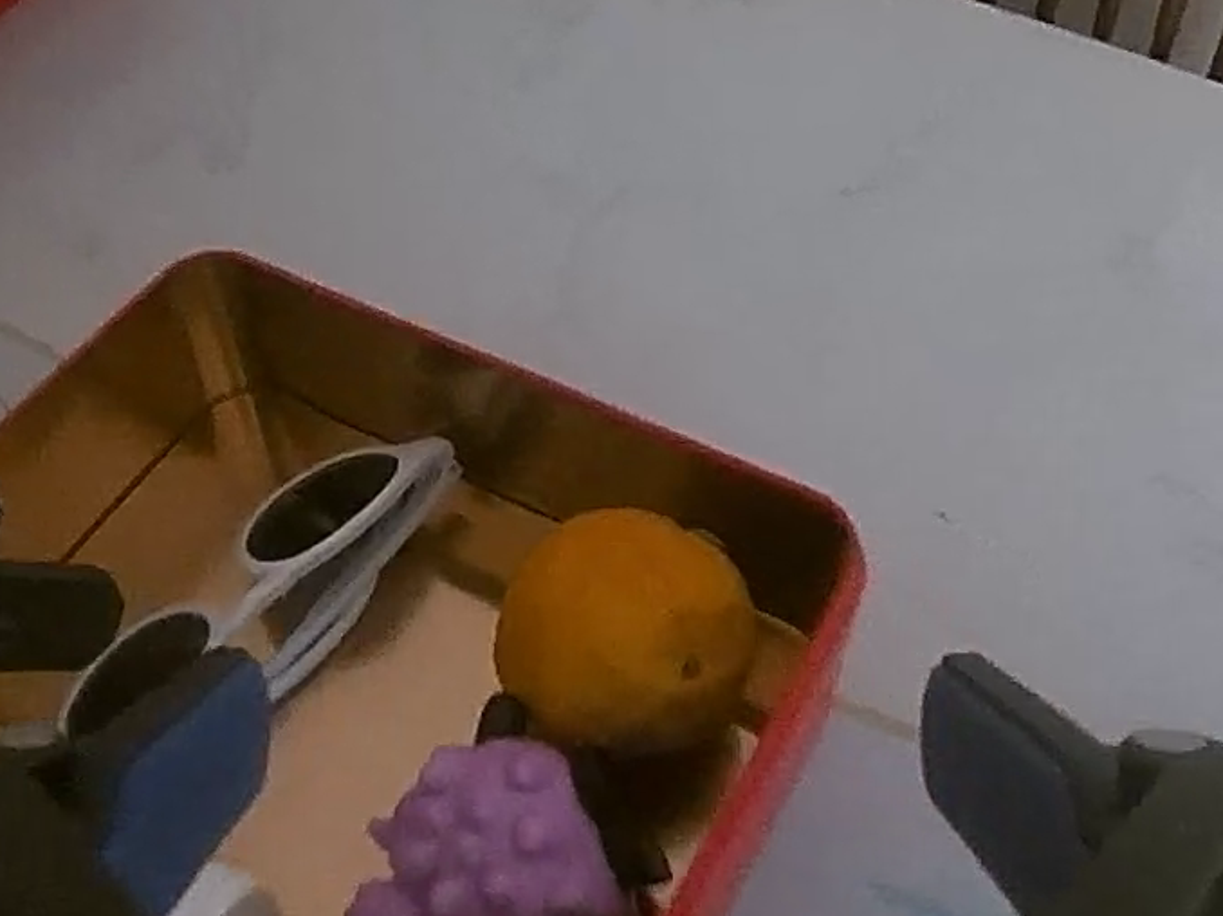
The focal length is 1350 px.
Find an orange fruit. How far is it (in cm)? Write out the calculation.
Location: (625, 624)
Edges: (500, 612), (752, 648)
Size in pixels = √((752 − 500)² + (648 − 612)²) = 255 px
True size ≈ 5.2 cm
Distance = focal length × true size ÷ size in pixels = 1350 × 5.2 ÷ 255 = 27.5 cm
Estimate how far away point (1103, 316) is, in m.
0.397
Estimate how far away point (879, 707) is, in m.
0.310
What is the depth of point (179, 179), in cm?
44.9
